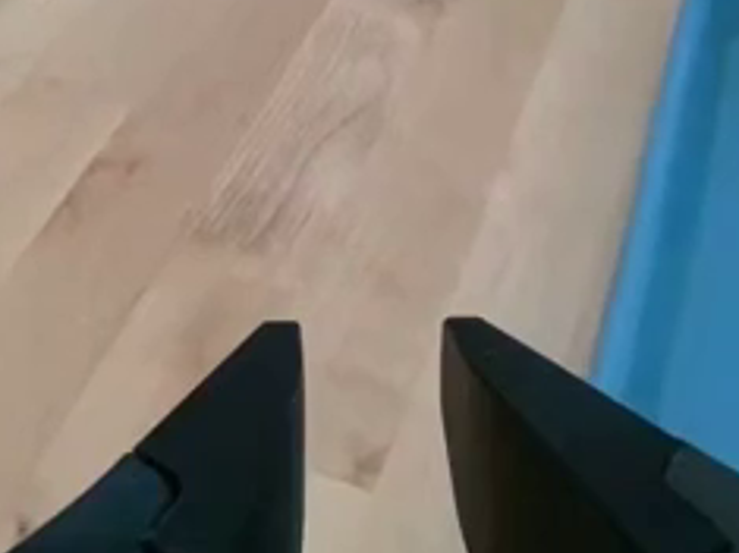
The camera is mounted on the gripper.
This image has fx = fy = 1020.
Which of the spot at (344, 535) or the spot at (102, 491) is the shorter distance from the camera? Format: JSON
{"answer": "spot at (102, 491)"}
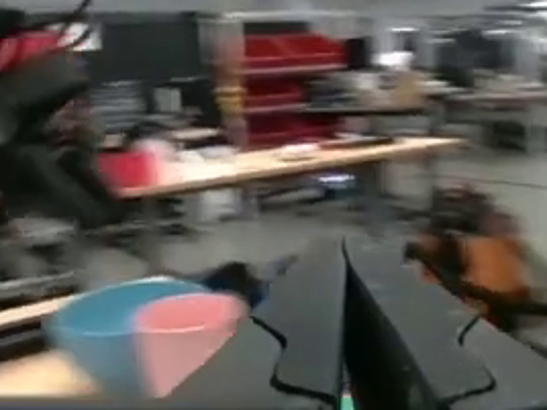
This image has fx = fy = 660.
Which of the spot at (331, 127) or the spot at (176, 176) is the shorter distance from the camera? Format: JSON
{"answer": "spot at (176, 176)"}
